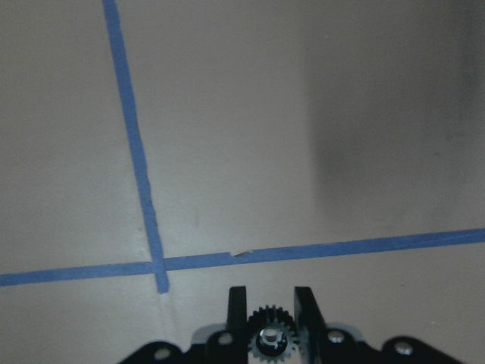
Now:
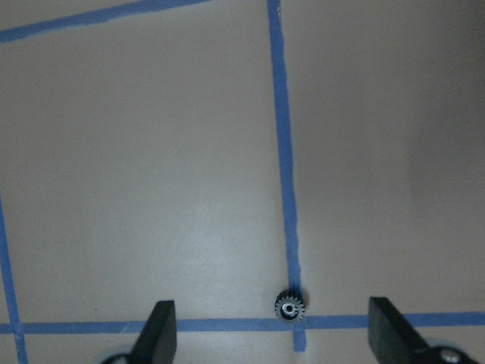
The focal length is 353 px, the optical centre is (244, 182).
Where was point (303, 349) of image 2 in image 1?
[166, 291]
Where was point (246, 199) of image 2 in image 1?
[97, 144]
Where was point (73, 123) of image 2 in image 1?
out of view
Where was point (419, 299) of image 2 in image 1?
[269, 235]
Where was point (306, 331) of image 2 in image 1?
[167, 272]
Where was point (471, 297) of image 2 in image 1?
[317, 231]
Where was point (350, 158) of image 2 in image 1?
[194, 97]
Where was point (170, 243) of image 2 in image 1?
[27, 193]
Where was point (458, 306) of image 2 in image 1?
[306, 240]
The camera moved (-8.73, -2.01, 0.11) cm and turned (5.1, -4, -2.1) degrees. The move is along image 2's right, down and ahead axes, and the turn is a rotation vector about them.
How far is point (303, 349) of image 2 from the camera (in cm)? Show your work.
Same point in image 1: (166, 291)
Lens distortion: small
Corrected for the turn = (166, 291) rotated by (-5.1, 4, 2.1) degrees = (185, 322)
Parallax in x = 185 - 303 = -118 px
Pixels from centre = 185 - 244 = -59 px
Depth = (focal length * move right - pixels from centre * move ahead) / parallax = (353 * (-8.73) - (-59) * 0.11) / (-118) = (-3081.69 - (-6.49)) / (-118) = -3075.2 / (-118) = 26.1 cm
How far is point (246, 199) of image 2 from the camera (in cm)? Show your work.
Same point in image 1: (97, 144)
Lens distortion: small
Corrected for the turn = (97, 144) rotated by (-5.1, 4, 2.1) degrees = (127, 171)
Parallax in x = 127 - 246 = -119 px
Pixels from centre = 127 - 244 = -117 px
Depth = (focal length * move right - pixels from centre * move ahead) / parallax = (353 * (-8.73) - (-117) * 0.11) / (-119) = (-3081.69 - (-12.87)) / (-119) = -3068.82 / (-119) = 25.8 cm
